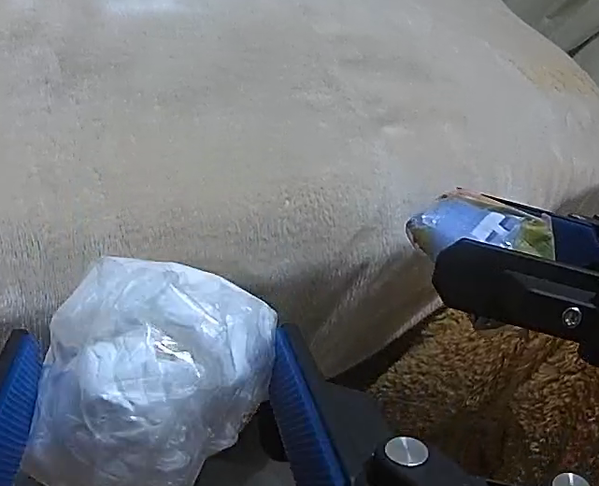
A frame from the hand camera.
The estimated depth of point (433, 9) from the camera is 59.1 centimetres.
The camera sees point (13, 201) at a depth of 19.8 centimetres.
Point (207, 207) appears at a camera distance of 25.5 centimetres.
